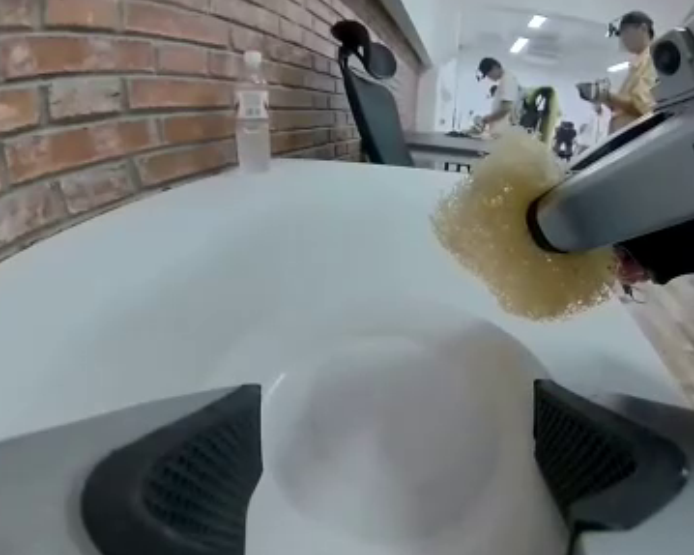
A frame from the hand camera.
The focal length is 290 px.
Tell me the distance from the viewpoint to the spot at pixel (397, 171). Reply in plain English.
Estimated at 59.1 cm.

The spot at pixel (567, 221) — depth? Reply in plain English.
Its depth is about 7.9 cm.

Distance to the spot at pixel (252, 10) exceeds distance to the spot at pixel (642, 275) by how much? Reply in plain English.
The spot at pixel (252, 10) sits 39.0 cm further back.

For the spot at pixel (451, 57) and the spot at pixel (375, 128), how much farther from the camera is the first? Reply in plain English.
203.5 cm.

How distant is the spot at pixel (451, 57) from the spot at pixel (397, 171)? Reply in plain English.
337.4 cm

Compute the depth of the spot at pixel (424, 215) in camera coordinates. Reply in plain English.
34.6 cm from the camera.

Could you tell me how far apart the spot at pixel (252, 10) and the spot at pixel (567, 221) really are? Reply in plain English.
They're about 75.0 cm apart.

